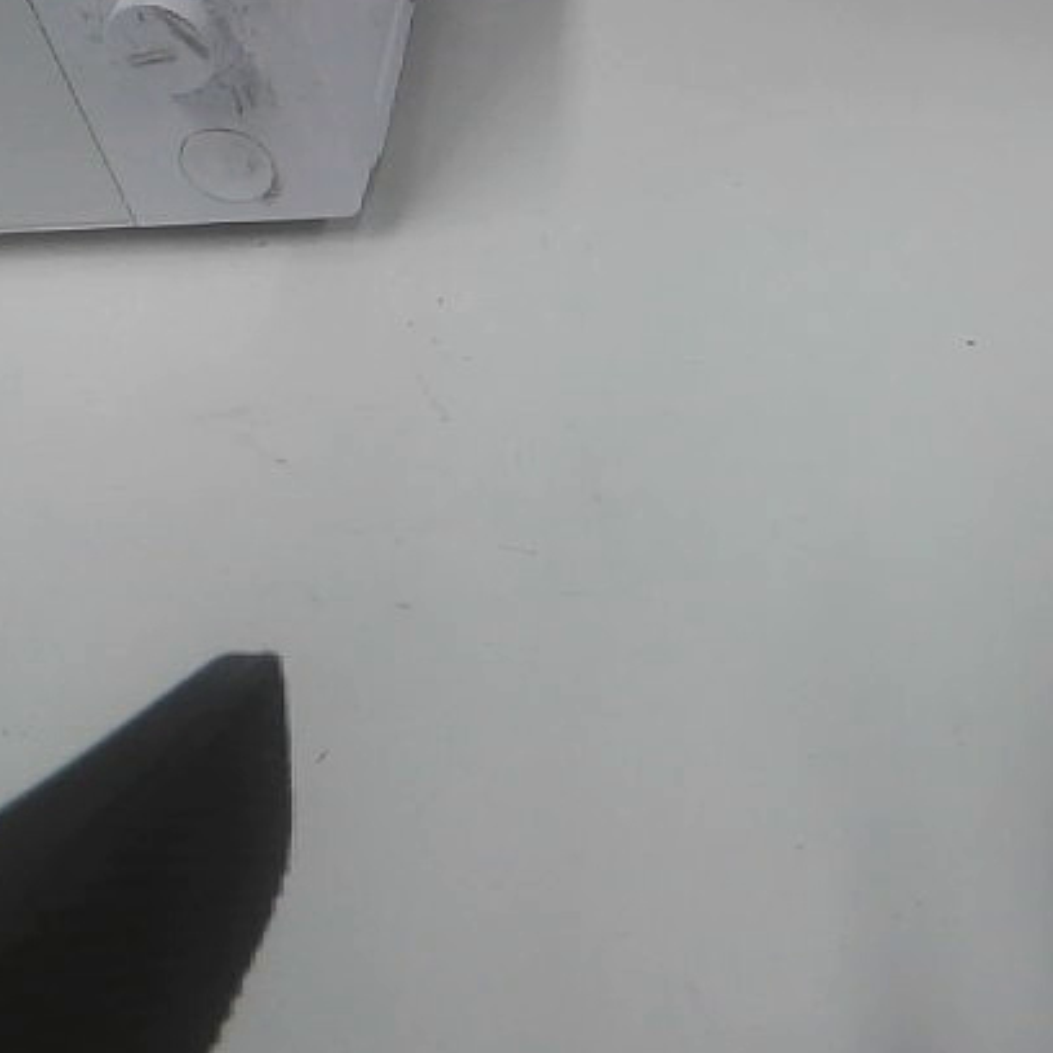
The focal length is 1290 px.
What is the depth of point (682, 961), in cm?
34.4
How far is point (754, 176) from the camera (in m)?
0.560
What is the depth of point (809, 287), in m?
0.513
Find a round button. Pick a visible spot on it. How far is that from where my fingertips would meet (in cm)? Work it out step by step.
Where the fingertips would meet: pixel (685, 741), depth ≈ 12.0 cm
Round button: pixel (228, 166), depth ≈ 50.5 cm
Ahead = object depth − fingertip depth = 50.5 − 12.0 = 38.5 cm
Right of the fingertips ≈ -17.8 cm
Down from the fingertips ≈ -12.5 cm
Distance = √(ahead² + right² + down²) = √(38.5² + (-17.8)² + (-12.5)²) = 44.2 cm
